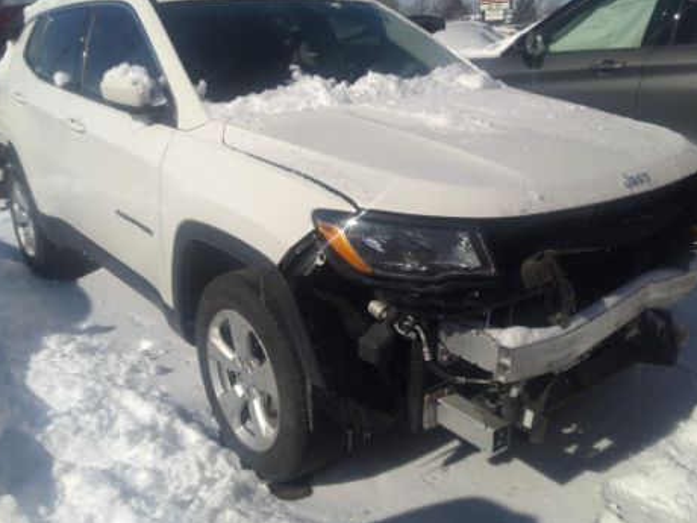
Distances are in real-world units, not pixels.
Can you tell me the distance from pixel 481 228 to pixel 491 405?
2.06 ft

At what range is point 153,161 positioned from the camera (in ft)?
10.0

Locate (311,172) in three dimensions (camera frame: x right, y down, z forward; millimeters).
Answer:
(-126, -304, 2388)

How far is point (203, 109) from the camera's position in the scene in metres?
2.92

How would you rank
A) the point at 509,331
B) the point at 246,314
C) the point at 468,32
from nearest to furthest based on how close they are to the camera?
the point at 509,331, the point at 246,314, the point at 468,32

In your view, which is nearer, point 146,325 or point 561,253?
point 561,253

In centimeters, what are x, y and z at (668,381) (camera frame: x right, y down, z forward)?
(158, 59, 350)

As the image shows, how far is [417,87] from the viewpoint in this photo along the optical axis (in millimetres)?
3493

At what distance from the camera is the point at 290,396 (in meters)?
2.48

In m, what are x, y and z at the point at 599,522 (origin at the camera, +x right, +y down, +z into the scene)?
(0.93, 0.97, 2.66)

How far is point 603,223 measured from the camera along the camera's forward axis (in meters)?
2.38

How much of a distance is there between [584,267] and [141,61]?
2214 millimetres

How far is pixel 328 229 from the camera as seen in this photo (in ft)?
7.32

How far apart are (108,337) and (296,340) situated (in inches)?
82.7

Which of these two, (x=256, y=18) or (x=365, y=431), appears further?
(x=256, y=18)

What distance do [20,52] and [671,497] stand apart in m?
4.81

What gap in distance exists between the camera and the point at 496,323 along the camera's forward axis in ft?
7.40

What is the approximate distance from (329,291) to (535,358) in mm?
681

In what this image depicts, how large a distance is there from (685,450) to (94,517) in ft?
7.89

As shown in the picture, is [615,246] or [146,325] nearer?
[615,246]

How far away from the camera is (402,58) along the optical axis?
151 inches

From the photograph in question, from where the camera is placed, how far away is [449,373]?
2.34m

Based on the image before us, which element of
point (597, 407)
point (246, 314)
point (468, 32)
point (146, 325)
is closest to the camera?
point (246, 314)
